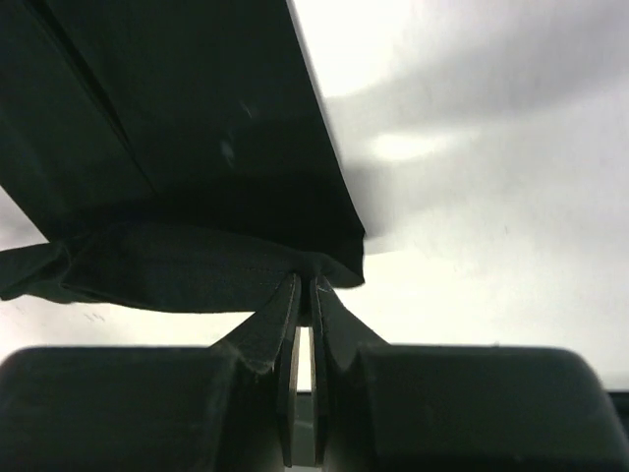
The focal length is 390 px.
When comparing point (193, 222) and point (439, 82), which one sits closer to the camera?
point (439, 82)

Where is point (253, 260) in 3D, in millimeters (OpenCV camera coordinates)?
(-34, 16, 218)

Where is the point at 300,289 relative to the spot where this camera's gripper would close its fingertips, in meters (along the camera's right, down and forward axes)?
(-0.002, 0.001, -0.016)

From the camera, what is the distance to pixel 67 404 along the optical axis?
30mm

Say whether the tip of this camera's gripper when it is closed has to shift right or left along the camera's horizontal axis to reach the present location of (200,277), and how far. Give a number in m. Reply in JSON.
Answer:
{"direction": "left", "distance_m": 0.065}

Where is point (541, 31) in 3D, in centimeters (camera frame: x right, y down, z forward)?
(9.4, -8.2, 15.8)

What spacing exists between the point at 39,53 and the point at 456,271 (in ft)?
0.884

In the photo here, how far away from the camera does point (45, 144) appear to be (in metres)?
0.248

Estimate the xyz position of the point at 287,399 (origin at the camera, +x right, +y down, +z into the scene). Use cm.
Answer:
(-0.5, 3.4, 7.7)

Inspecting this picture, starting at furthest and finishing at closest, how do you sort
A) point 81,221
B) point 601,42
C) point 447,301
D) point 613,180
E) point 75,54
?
point 81,221
point 447,301
point 75,54
point 613,180
point 601,42

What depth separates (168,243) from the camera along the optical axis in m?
0.239

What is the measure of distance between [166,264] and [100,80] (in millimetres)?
112

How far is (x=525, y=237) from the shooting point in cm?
21.4

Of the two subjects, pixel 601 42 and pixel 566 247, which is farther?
pixel 566 247

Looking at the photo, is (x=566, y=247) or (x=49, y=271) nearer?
(x=566, y=247)

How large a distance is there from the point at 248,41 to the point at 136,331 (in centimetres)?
29.8

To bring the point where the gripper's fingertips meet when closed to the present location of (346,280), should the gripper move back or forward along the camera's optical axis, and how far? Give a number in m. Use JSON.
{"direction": "forward", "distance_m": 0.081}

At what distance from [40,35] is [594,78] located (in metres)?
0.271

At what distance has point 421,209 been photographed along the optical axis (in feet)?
0.717

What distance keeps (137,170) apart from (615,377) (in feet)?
1.140

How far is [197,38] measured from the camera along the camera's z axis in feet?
0.620

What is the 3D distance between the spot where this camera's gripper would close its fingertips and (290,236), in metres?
0.098

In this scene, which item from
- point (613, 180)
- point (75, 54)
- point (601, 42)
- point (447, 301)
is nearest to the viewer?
point (601, 42)

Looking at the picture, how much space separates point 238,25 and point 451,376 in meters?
0.191

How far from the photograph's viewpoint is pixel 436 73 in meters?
0.176

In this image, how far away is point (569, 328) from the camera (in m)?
0.245

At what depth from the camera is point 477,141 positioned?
0.620ft
